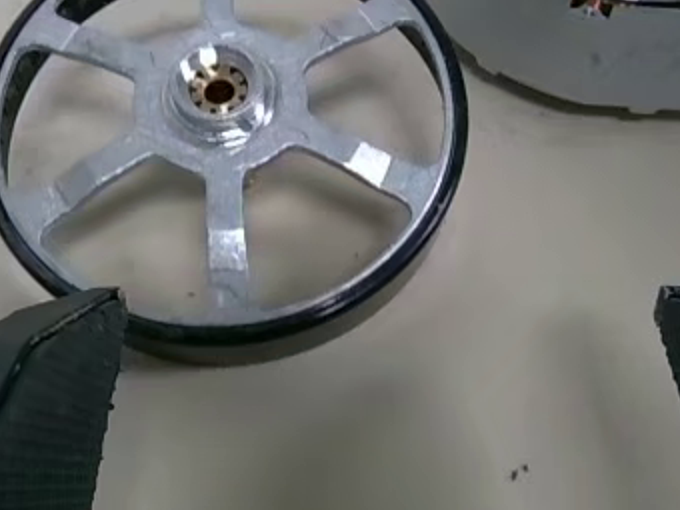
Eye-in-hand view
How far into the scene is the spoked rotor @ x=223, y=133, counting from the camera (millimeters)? 129mm.
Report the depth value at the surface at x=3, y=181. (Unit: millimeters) 128mm.
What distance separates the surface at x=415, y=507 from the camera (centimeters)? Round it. 12cm.
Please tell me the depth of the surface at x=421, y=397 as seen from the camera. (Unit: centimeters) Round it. 13cm.
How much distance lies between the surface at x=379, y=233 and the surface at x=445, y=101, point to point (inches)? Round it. 1in.
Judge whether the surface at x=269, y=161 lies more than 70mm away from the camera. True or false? True.
